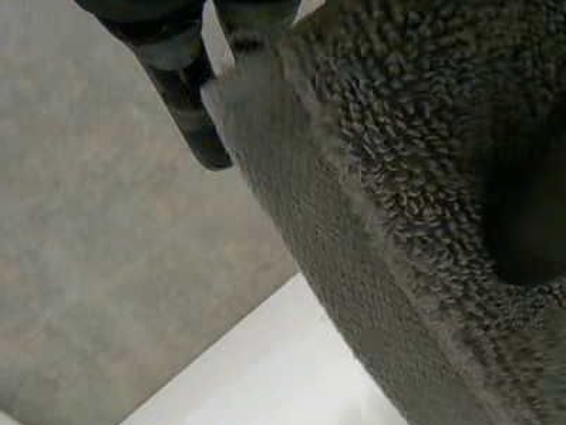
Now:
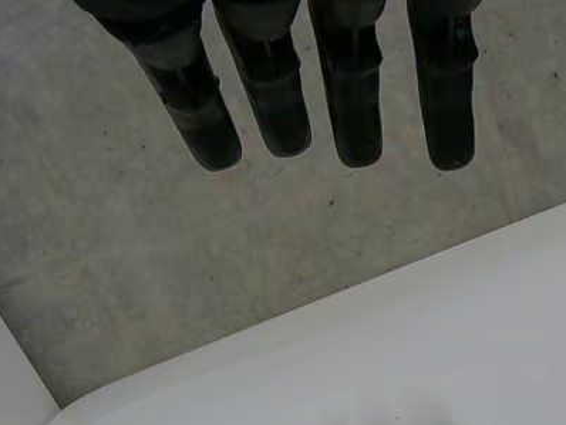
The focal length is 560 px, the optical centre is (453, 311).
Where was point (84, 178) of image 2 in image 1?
[8, 236]
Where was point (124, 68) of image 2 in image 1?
[0, 107]
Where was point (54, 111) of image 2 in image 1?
out of view
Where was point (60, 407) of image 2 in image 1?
out of view
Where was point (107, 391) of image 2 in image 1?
out of view
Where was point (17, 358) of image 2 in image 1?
out of view
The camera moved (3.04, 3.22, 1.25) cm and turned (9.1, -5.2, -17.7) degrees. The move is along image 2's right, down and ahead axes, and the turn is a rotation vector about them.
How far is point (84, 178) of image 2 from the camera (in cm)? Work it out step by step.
Same point in image 1: (8, 236)
Lens distortion: too large to triangulate
Estimated depth ≈ 57.0 cm
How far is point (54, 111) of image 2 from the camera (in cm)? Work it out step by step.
Same point in image 1: out of view, so can't triangulate
Estimated depth ≈ 54.9 cm
